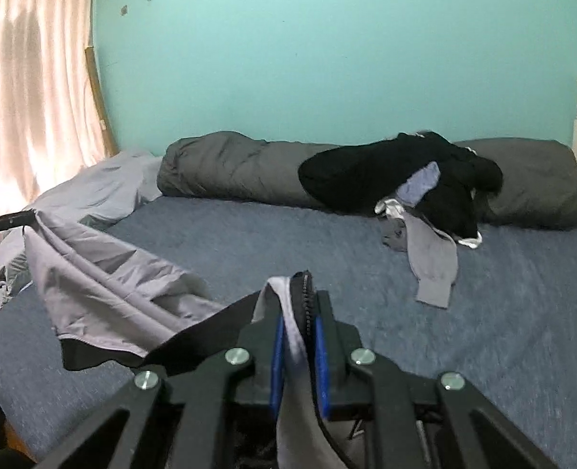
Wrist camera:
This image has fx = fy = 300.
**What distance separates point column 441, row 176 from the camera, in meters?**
about 0.802m

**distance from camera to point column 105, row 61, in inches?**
about 59.1in

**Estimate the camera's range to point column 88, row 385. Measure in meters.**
about 0.467m

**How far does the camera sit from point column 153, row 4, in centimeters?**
about 120.3cm

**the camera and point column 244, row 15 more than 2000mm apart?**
no

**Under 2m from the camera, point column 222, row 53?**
yes

